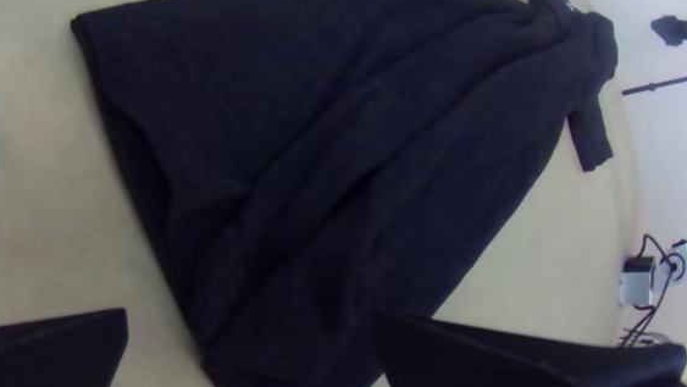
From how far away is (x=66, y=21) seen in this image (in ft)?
0.450

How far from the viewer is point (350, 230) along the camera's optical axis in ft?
0.649

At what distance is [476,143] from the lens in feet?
0.901

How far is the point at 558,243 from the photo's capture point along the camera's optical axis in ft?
1.278

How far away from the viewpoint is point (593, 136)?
489 mm

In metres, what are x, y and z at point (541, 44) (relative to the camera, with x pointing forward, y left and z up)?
(0.366, -0.201, 0.144)

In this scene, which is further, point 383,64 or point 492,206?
point 492,206

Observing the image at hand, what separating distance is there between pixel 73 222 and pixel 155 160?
0.040 m

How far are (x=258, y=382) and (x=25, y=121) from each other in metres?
0.147

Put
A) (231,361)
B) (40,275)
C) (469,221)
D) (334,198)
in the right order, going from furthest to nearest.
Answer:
(469,221) > (334,198) > (231,361) > (40,275)

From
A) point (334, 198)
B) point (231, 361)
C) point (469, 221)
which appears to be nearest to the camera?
point (231, 361)

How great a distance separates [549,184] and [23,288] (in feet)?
1.382

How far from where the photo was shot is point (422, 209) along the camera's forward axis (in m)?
0.247

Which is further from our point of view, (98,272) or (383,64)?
(383,64)

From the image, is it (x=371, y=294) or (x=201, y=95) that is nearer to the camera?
(x=201, y=95)

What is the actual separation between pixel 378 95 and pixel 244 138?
0.078 m

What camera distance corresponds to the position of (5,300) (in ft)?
0.373

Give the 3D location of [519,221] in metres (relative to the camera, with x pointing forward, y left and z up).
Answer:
(0.333, -0.150, -0.021)

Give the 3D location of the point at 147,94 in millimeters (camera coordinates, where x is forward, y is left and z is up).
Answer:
(148, 75, 40)

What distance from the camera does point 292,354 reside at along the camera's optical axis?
0.175 meters

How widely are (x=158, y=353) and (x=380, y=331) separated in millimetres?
98

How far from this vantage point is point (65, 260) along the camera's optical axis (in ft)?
0.429

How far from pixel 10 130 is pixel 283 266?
0.416 ft
